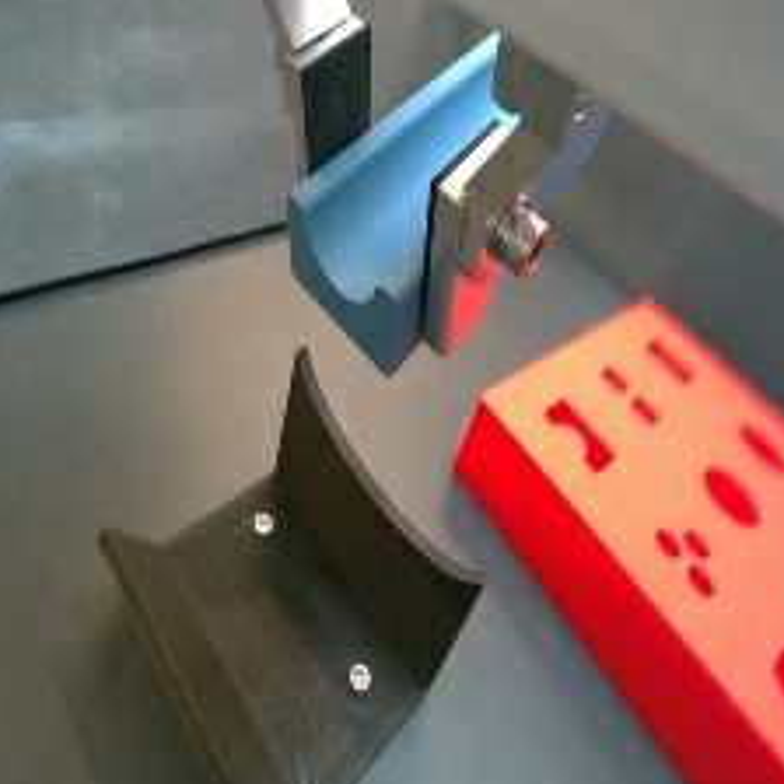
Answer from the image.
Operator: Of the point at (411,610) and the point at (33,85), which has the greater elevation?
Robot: the point at (33,85)
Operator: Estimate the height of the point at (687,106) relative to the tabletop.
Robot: 23.3 cm
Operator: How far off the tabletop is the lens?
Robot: 24.6 cm
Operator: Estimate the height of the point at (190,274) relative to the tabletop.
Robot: 0.0 cm
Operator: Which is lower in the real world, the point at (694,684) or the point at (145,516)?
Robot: the point at (145,516)
